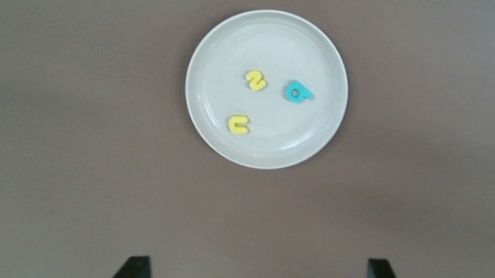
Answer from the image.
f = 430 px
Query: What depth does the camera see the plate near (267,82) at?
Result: It's roughly 53.7 cm from the lens.
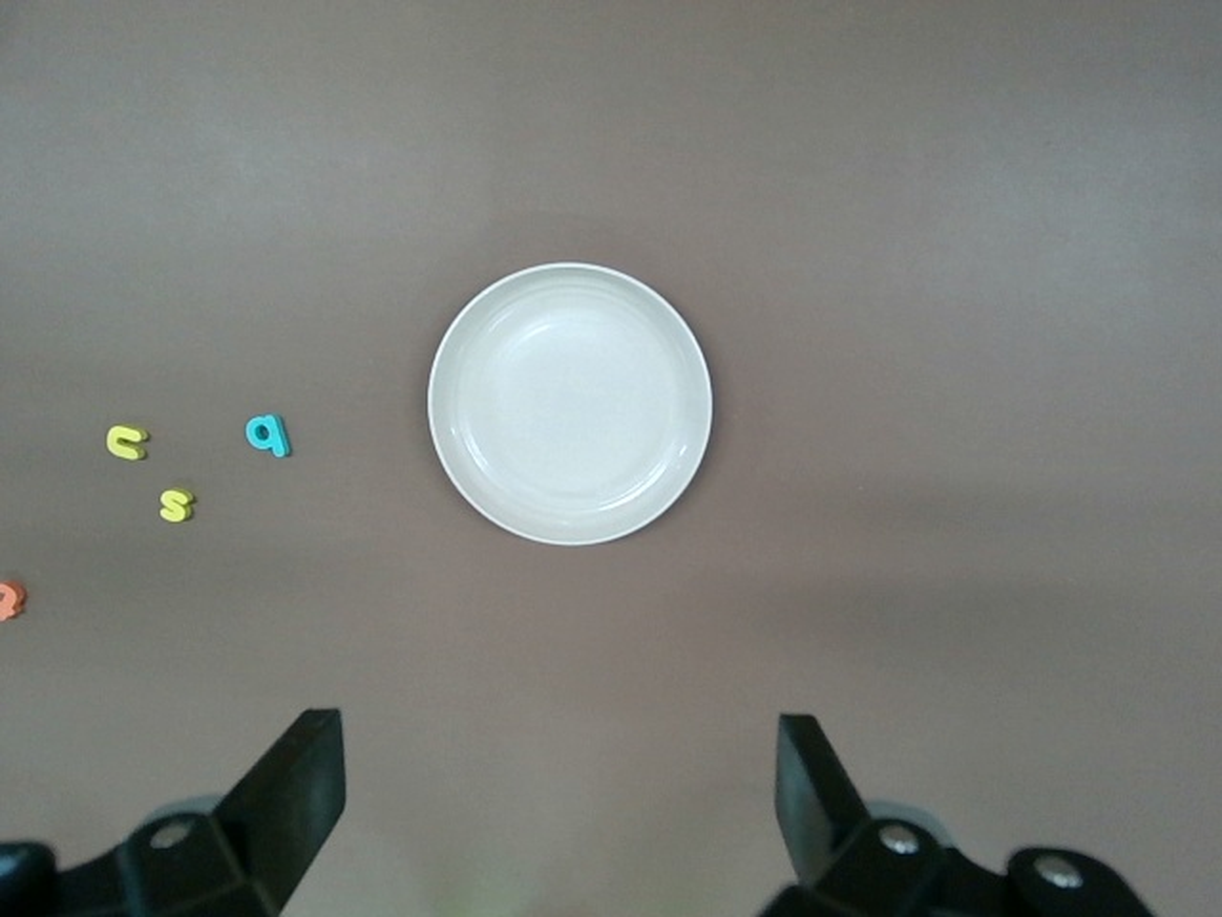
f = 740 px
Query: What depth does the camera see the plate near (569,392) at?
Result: It's roughly 53.5 cm from the lens.
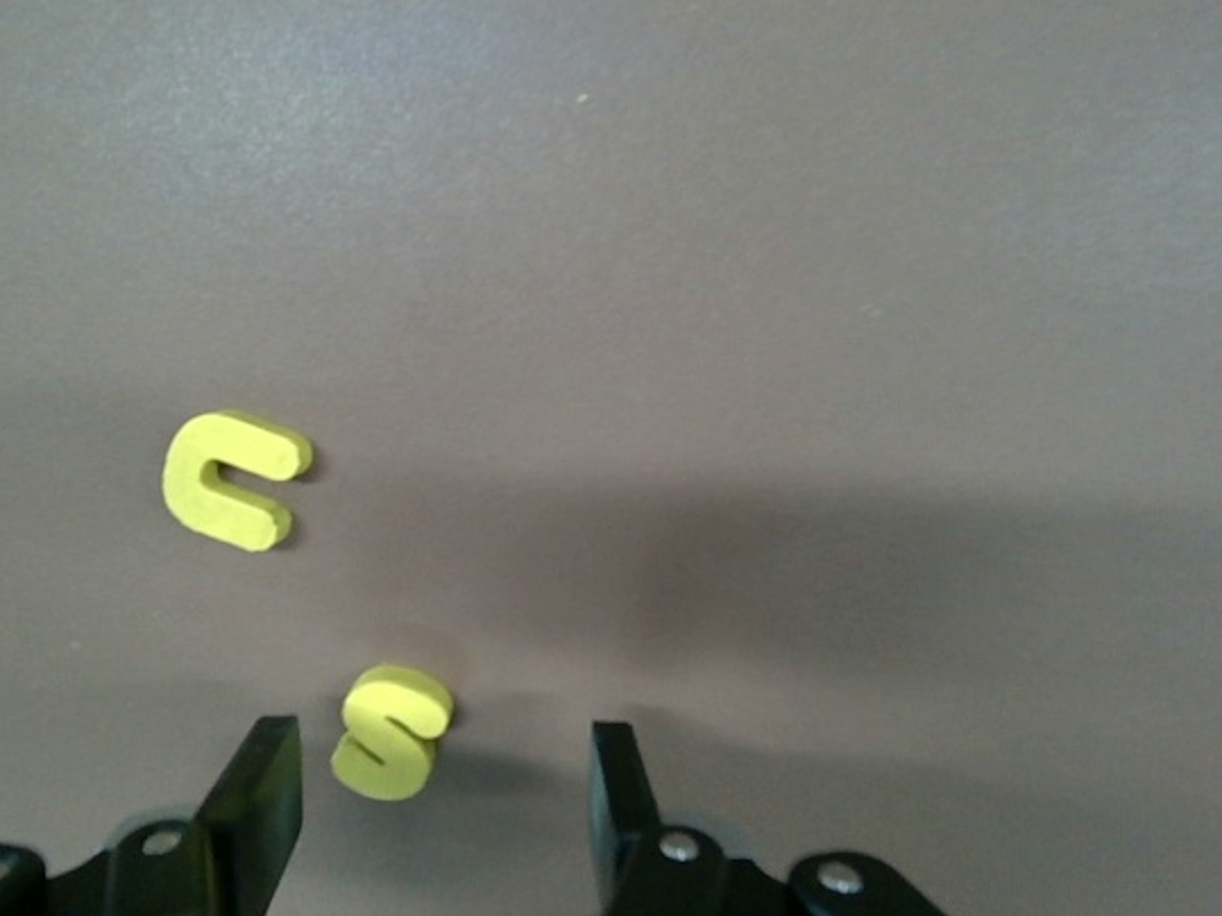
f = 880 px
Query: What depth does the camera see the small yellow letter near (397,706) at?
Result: It's roughly 16.7 cm from the lens.
